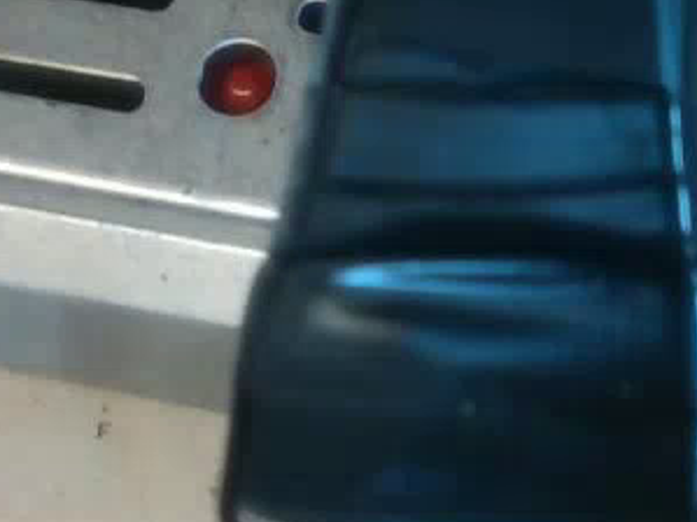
<question>What's the grasp width for the red marker at <238, 80>?</question>
<answer>Somewhere near 1.0 centimetres.</answer>
<question>From the camera, how far is the red marker at <238, 80>?</question>
<answer>Approximately 19.6 centimetres.</answer>
<question>Where along the depth axis is the handle at <476, 341>, counting from the camera?</question>
<answer>Close to 8.0 centimetres.</answer>
